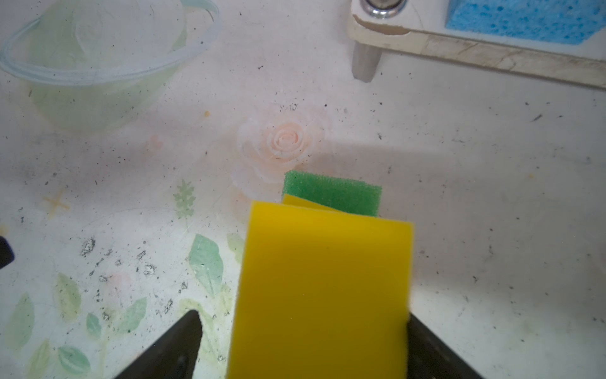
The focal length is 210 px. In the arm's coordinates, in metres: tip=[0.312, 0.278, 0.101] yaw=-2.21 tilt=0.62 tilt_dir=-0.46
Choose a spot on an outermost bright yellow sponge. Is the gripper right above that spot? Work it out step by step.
Outermost bright yellow sponge: pixel (324, 279)
Going straight down, the gripper lands at: (294, 322)
Error right in the picture ≈ 0.013 m
Error up in the picture ≈ 0.019 m
Picture right, in the arm's axes = (cos(yaw), sin(yaw)) = (cos(-2.21), sin(-2.21)) = (-0.597, -0.803)
Picture up, in the arm's axes = (-sin(yaw), cos(yaw)) = (0.803, -0.597)
Move = error right × picture right + error up × picture up = 0.013 × (-0.597, -0.803) + 0.019 × (0.803, -0.597) = (0.007, -0.022) m
New position = tip + move = (0.312, 0.278) + (0.007, -0.022) = (0.319, 0.256) m
Length of the move = √(0.007² + (-0.022)²) = 0.023 m
Lined up (within 0.02 m)? 0.023 ≥ 0.02, so no
